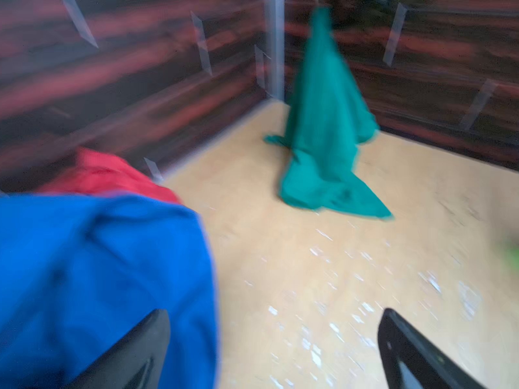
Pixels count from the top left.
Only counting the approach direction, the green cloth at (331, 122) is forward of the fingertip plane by 0.39 metres.
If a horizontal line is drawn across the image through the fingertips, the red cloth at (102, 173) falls above it.
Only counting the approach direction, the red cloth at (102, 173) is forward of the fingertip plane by 0.24 metres.
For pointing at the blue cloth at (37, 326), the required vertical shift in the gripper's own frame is down.
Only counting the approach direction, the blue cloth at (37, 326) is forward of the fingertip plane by 0.08 metres.
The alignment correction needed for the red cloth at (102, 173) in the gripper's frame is 0.23 metres to the left and 0.03 metres down.
